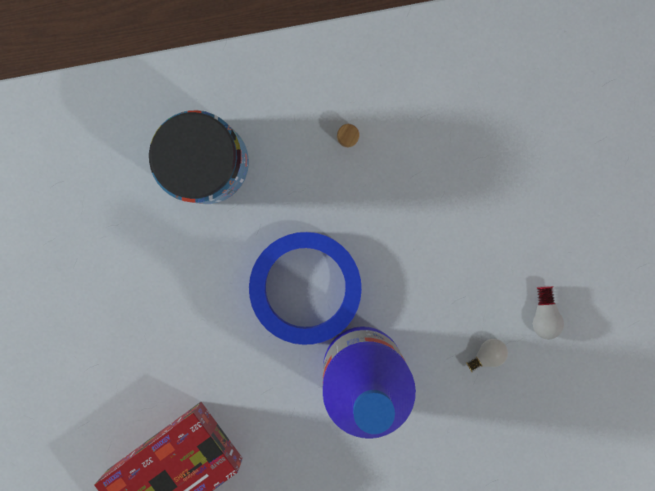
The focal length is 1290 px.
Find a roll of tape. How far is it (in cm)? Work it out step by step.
Pixel: (290, 329)
Endpoints: (305, 231), (305, 344)
Size in the image = 344 − 231 = 113 px
True size ≈ 10.5 cm
Distance from the camera = focal length × true size / size in the image = 1290 × 10.5 / 113 = 119.9 cm
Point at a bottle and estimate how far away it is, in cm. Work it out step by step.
Pixel: (367, 383)
Endpoints: (322, 382), (414, 382)
Size in the image = 414 − 322 = 92 px
True size ≈ 7.4 cm
Distance from the camera = focal length × true size / size in the image = 1290 × 7.4 / 92 = 103.8 cm
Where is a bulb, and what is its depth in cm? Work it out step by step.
Pixel: (547, 315)
Endpoints: (548, 286), (548, 339)
Size in the image = 339 − 286 = 53 px
True size ≈ 5.0 cm
Distance from the camera = focal length × true size / size in the image = 1290 × 5.0 / 53 = 121.7 cm
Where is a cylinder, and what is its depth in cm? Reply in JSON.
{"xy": [348, 135], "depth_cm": 120.1}
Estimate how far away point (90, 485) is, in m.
1.237
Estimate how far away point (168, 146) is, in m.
1.096
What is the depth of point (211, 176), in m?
1.096
